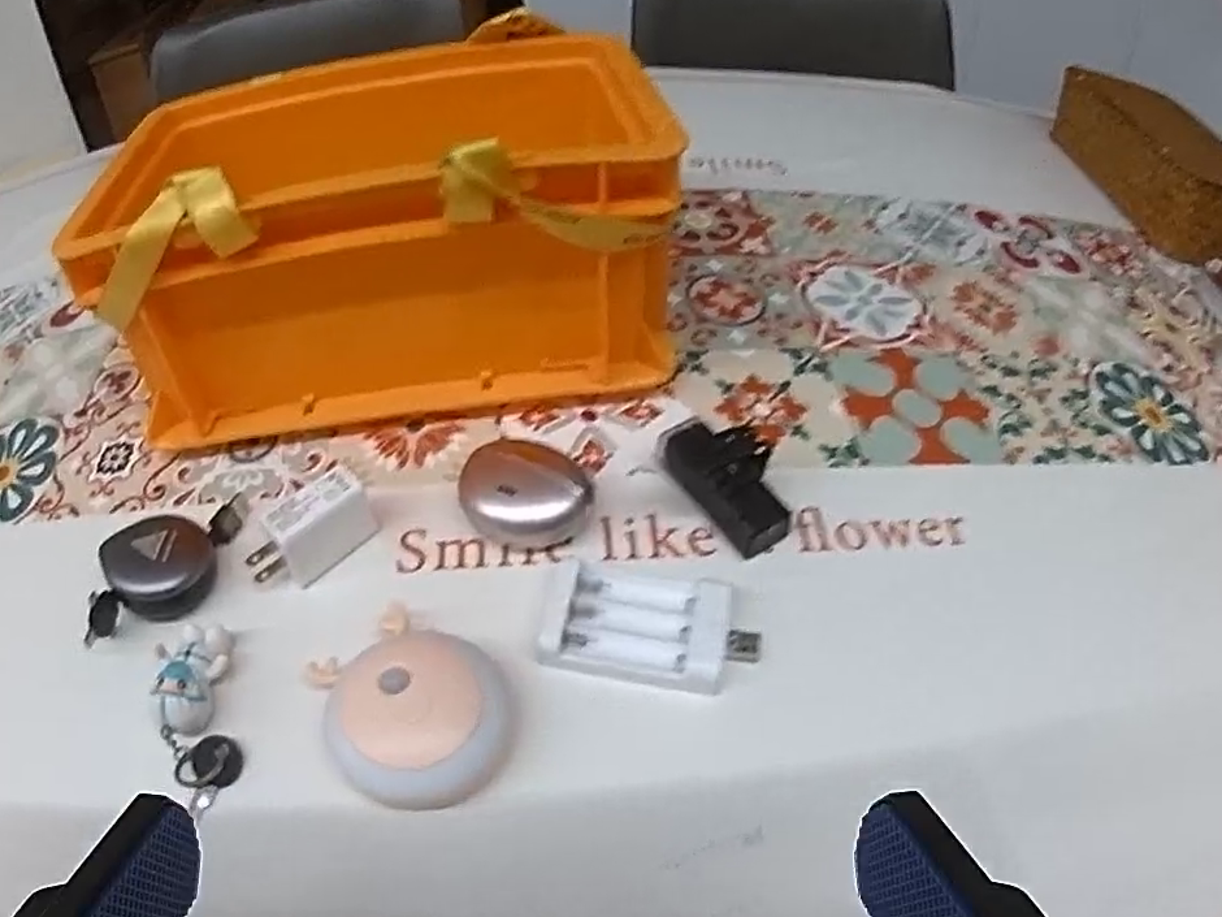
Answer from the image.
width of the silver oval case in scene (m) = 0.06
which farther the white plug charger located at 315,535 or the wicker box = wicker box
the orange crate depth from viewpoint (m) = 0.35
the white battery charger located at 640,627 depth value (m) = 0.33
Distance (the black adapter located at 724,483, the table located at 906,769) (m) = 0.15
